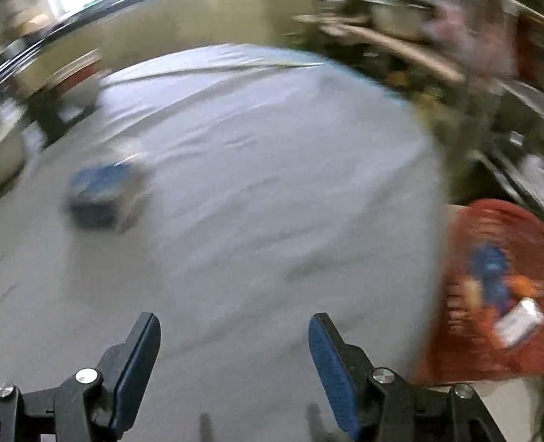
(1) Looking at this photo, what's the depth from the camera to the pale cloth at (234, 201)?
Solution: about 28.7cm
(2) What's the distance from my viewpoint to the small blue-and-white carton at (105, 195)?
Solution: about 25.6cm
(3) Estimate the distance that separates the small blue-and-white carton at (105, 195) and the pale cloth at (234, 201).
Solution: about 12.9cm
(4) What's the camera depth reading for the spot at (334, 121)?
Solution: about 36.4cm
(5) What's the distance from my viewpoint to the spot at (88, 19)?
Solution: about 101.9cm
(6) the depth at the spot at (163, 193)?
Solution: about 30.5cm
